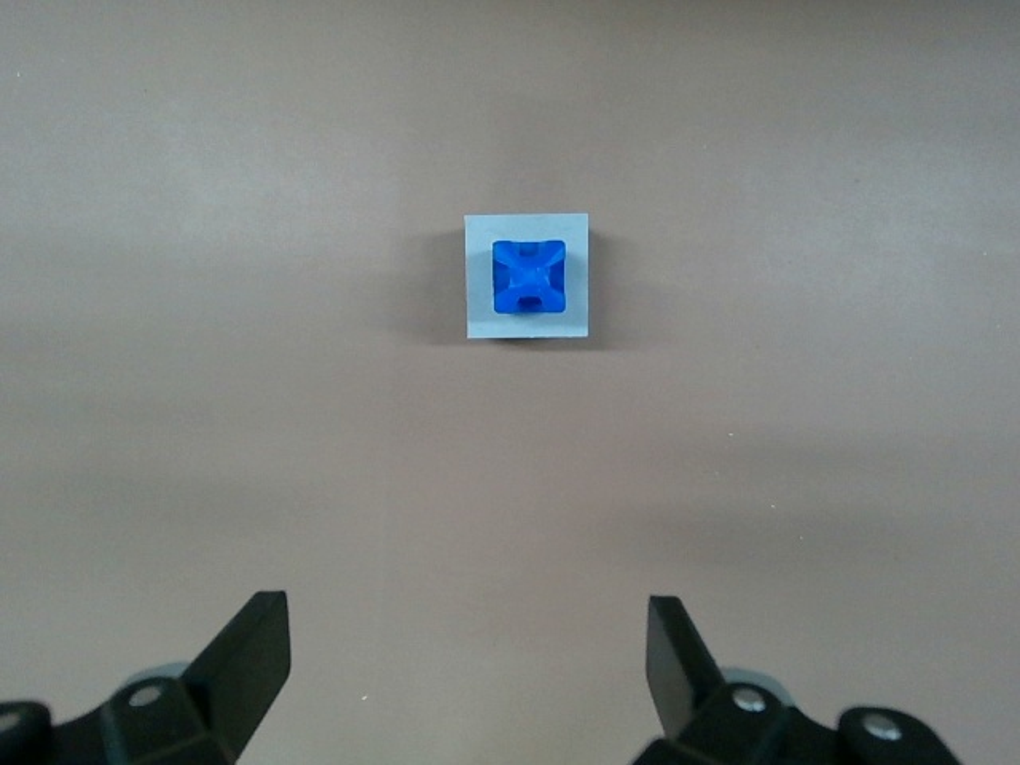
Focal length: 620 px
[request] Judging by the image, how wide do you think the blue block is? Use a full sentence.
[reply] The width across the blue block works out to 5.1 centimeters.
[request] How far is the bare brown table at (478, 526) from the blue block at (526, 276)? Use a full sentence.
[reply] The actual distance between the bare brown table and the blue block is close to 25.2 centimeters.
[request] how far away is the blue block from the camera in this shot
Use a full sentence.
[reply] Seen from the camera, the blue block lies at a depth of 43.3 centimeters.
